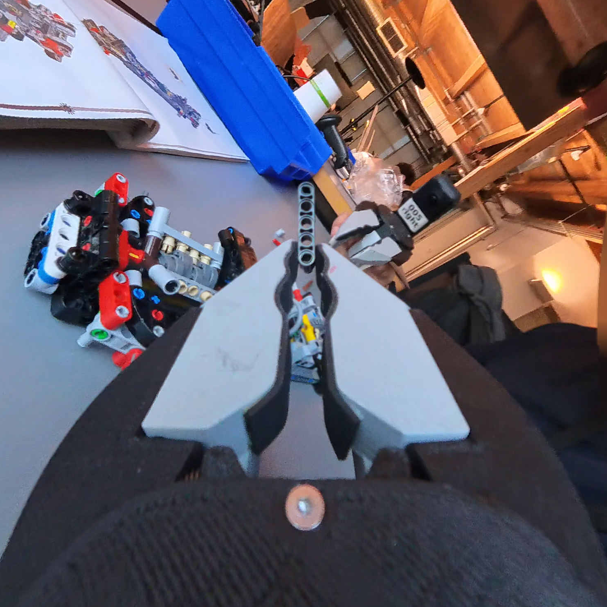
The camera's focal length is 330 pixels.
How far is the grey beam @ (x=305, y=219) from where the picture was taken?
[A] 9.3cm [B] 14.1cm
[B] 14.1cm
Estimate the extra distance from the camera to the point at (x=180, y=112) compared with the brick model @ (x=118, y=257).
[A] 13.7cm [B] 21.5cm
[B] 21.5cm
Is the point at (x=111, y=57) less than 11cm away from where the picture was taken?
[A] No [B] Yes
[A] No
